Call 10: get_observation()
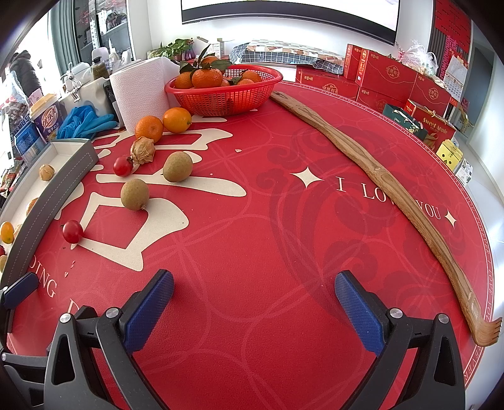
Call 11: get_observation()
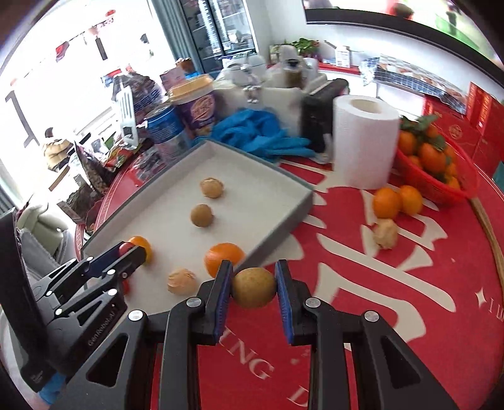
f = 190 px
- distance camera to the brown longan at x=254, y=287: 98 mm.
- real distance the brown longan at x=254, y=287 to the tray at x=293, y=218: 102 mm.
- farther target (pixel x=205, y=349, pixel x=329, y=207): Pixel x=329, y=207.
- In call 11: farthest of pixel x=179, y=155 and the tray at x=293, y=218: Pixel x=179, y=155.
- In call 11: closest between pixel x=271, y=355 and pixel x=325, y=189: Pixel x=271, y=355.
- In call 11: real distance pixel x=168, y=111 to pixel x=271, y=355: 343 mm.
